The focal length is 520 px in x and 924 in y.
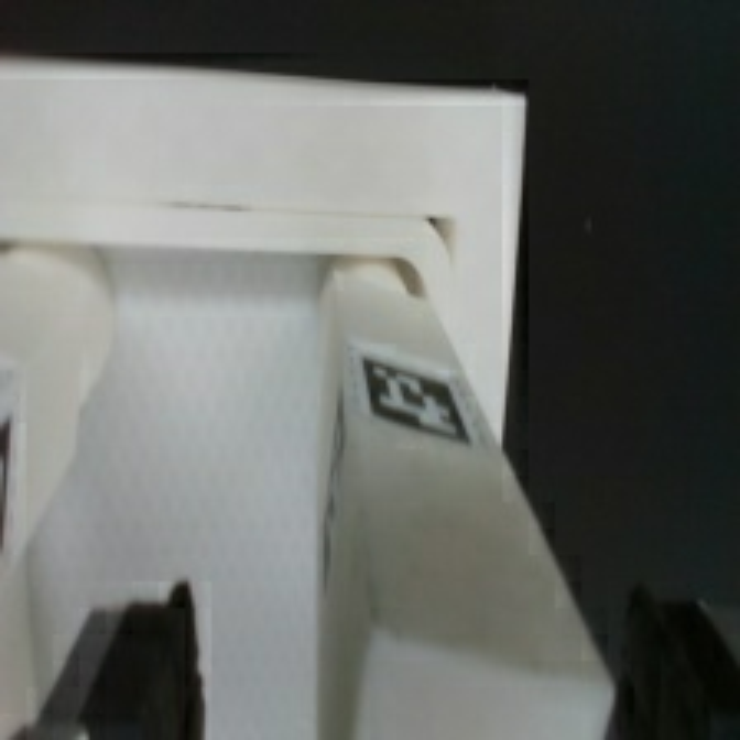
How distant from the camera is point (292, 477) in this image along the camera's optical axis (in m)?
0.20

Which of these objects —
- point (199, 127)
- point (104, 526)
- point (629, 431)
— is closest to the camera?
point (199, 127)

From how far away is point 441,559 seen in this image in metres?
0.07

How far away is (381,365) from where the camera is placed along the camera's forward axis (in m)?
0.11

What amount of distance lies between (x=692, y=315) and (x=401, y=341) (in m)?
0.16

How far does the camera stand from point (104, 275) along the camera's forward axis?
0.17m

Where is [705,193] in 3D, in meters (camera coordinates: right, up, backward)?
(0.128, 0.037, -0.203)

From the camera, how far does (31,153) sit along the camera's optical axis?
0.475 ft

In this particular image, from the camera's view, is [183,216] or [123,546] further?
[123,546]

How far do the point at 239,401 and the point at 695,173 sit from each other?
0.591 feet

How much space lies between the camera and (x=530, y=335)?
0.671ft

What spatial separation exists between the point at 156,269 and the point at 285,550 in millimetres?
76

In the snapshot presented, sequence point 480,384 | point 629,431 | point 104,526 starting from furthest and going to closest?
1. point 629,431
2. point 104,526
3. point 480,384

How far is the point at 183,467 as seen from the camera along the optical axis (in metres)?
0.19

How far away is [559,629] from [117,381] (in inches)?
6.56

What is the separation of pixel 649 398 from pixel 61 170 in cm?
21.7

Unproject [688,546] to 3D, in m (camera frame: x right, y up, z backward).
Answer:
(0.140, -0.046, -0.234)

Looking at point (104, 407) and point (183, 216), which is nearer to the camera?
point (183, 216)

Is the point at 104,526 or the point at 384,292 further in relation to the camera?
the point at 104,526

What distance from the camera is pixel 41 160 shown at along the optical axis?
145 millimetres

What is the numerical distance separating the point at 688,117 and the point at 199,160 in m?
0.18

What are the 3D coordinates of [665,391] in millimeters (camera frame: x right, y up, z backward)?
(120, -6, -218)

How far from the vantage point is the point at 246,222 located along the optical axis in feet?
0.51
